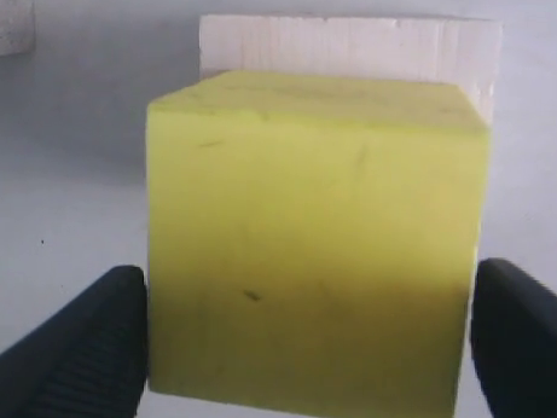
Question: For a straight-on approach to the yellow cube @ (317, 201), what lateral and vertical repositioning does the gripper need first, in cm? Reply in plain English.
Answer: Just 0.1 centimetres to the right and 2.9 centimetres up.

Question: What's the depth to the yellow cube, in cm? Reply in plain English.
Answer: The depth is 10.1 centimetres.

